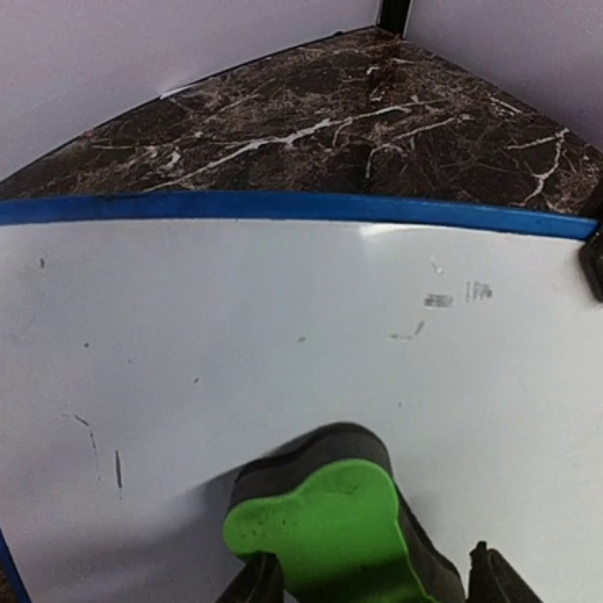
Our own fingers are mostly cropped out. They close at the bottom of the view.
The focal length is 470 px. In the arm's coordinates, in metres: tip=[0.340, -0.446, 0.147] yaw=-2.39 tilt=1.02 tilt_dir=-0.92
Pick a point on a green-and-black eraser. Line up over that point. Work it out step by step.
Green-and-black eraser: at (342, 537)
Where the gripper would land: (374, 575)
Gap right in the picture ~ -0.008 m
Gap up in the picture ~ 0.008 m
Picture right, in the arm's axes = (cos(yaw), sin(yaw)) = (cos(-2.39), sin(-2.39)) = (-0.731, -0.683)
Picture up, in the arm's axes = (-sin(yaw), cos(yaw)) = (0.683, -0.731)
Move = gap right * picture right + gap up * picture up = -0.008 * (-0.731, -0.683) + 0.008 * (0.683, -0.731) = (0.011, 0.000) m
New position = tip + move = (0.340, -0.446) + (0.011, 0.000) = (0.351, -0.446) m
Distance to move = sqrt(0.011**2 + 0.000**2) = 0.011 m
Already lined up (within 0.02 m)? 0.011 < 0.02, so yes
